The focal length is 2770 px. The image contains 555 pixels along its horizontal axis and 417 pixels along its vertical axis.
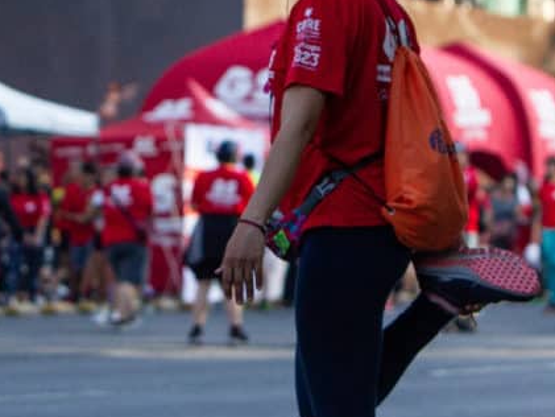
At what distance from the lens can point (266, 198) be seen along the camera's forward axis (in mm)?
5962

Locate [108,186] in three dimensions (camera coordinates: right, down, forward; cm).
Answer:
(-172, -22, 2823)

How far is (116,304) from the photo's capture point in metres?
27.0

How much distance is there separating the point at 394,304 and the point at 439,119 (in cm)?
2775

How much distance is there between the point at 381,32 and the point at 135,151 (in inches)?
1061

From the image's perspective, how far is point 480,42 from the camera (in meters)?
53.9

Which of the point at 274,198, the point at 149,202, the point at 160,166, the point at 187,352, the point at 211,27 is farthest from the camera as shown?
the point at 211,27

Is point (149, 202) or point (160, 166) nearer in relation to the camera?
point (149, 202)

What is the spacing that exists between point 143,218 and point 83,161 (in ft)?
19.0

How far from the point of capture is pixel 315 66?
6004mm

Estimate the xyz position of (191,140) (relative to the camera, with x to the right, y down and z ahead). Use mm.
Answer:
(-1006, -797, 32474)

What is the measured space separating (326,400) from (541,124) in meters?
37.6

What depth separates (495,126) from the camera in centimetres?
4271

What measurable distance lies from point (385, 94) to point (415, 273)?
43cm

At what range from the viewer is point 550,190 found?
31168 millimetres

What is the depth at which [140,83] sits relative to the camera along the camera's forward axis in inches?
1827

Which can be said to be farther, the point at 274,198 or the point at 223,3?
the point at 223,3

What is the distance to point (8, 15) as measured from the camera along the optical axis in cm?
4718

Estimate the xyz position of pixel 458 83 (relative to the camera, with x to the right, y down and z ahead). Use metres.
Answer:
(2.73, -1.88, 41.83)

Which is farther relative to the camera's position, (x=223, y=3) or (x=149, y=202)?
(x=223, y=3)

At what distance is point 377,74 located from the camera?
6.08 meters

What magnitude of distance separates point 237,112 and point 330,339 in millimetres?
31436

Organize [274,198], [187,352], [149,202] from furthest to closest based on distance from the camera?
[149,202], [187,352], [274,198]
